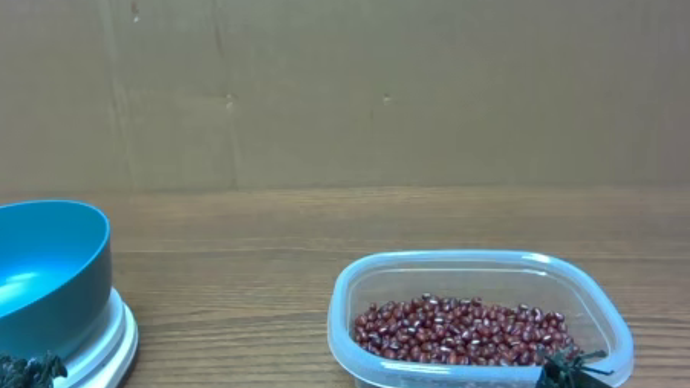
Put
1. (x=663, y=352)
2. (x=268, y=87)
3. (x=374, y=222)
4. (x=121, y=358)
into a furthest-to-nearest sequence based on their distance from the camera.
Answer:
(x=268, y=87)
(x=374, y=222)
(x=663, y=352)
(x=121, y=358)

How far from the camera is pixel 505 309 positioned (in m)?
0.335

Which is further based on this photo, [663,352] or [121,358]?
[663,352]

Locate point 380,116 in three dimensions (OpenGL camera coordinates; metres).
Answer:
(0.040, 0.091, -0.595)

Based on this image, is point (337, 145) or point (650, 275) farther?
point (337, 145)

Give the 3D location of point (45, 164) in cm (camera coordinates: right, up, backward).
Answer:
(-40.8, 4.1, -63.8)

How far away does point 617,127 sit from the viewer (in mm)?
588

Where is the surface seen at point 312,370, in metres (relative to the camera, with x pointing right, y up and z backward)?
(-0.023, -0.124, -0.344)

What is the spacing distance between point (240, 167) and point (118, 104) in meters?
0.173

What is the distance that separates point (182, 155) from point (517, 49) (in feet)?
1.355

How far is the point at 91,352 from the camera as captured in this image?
1.010 ft

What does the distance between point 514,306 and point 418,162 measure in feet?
0.968

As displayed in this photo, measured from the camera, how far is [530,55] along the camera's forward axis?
1.842ft

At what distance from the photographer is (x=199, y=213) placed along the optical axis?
22.84 inches

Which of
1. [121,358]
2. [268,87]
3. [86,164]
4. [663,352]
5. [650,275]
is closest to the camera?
[121,358]

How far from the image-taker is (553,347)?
0.301 metres

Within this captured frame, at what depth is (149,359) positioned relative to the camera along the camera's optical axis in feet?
1.164

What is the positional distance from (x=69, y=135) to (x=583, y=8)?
0.622 metres

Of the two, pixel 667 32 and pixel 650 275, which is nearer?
pixel 650 275

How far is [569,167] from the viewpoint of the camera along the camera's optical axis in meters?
0.608

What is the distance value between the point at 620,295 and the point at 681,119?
10.81 inches

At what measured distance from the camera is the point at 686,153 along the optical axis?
0.596 metres

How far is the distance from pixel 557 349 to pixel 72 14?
60.1 cm
